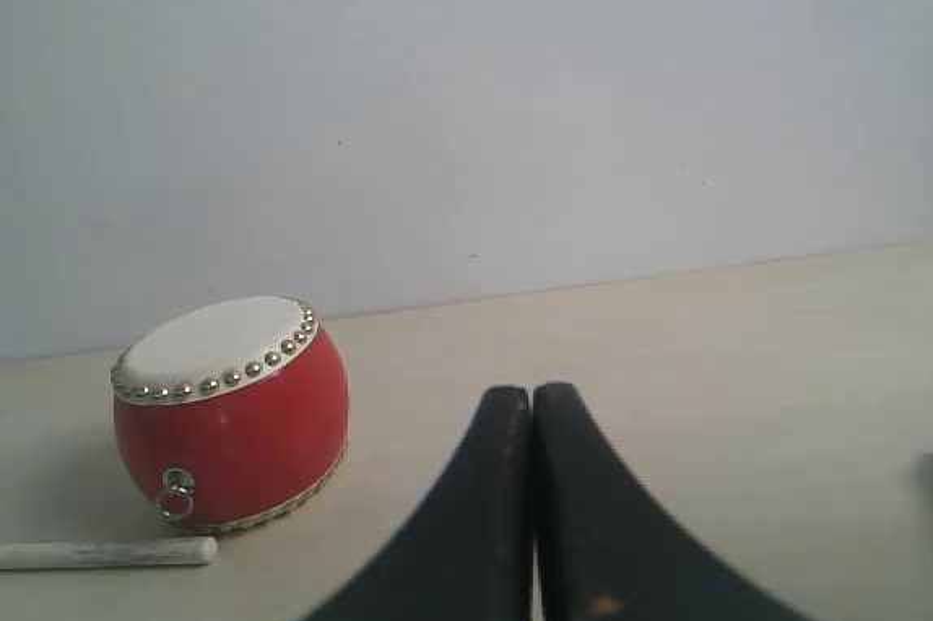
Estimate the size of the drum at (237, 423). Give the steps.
Physical size ≈ 14.1 cm
Opposite edges: (198, 308), (269, 519)
Size in pixels = √((269 - 198)² + (519 - 308)²) = 223 px
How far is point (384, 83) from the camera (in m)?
0.637
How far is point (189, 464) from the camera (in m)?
0.457
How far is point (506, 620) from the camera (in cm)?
6.4
